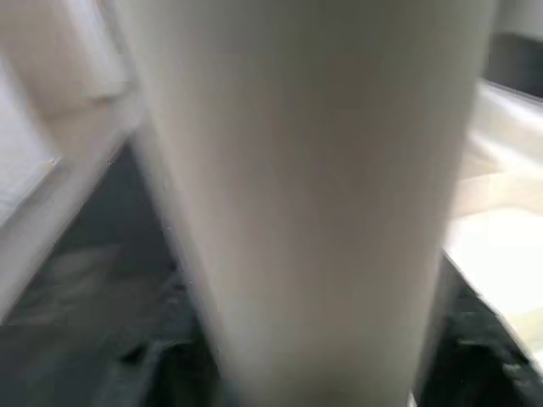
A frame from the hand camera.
How far away from the viewer does point <319, 184> sit?
A. 49mm
B. 97mm
C. 24mm
Answer: A
depth from camera for point <356, 162>
A. 46mm
B. 23mm
Answer: A
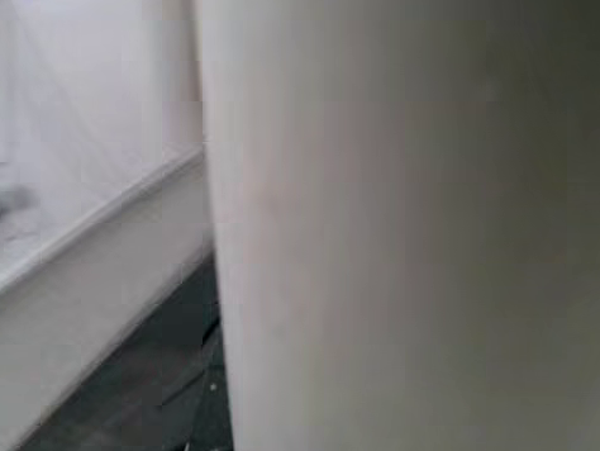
How far away from the viewer does point <508, 266> sit?
A. 140mm
B. 44mm
C. 79mm
Answer: B
depth from camera for point <234, 376>
A. 113mm
B. 33mm
C. 61mm
D. 211mm
Answer: C
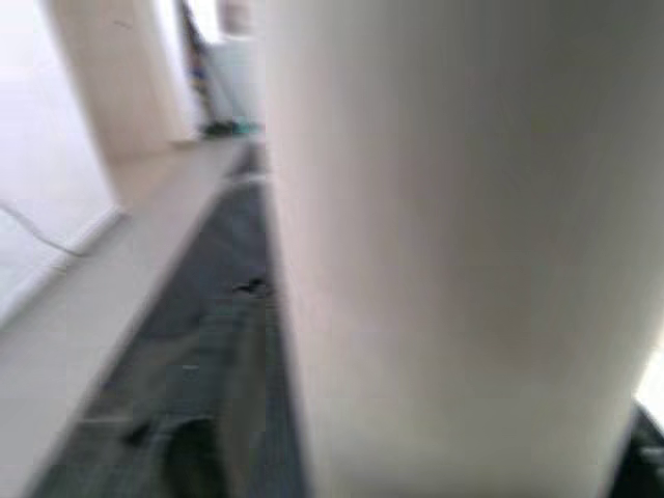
How far away from the viewer does point <255, 296> sit?
A. 10mm
B. 21mm
C. 90mm
D. 44mm
Answer: C
depth from camera for point <216, 381>
A. 67mm
B. 14mm
C. 31mm
D. 147mm
Answer: A
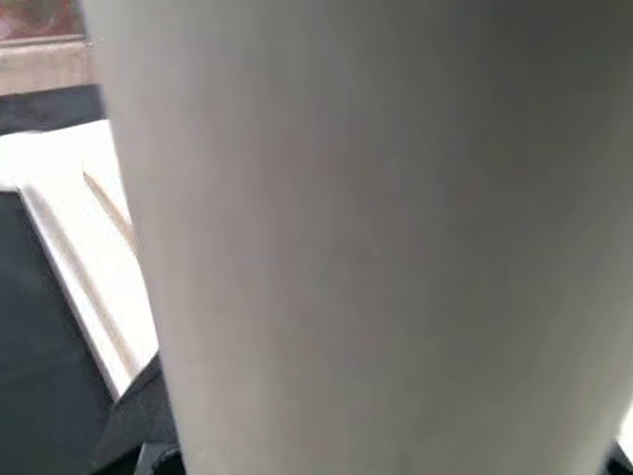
How far away from the viewer does point <51, 373> sit?
A. 228mm
B. 450mm
Answer: A
depth from camera for point <473, 239>
A. 46mm
B. 92mm
Answer: A
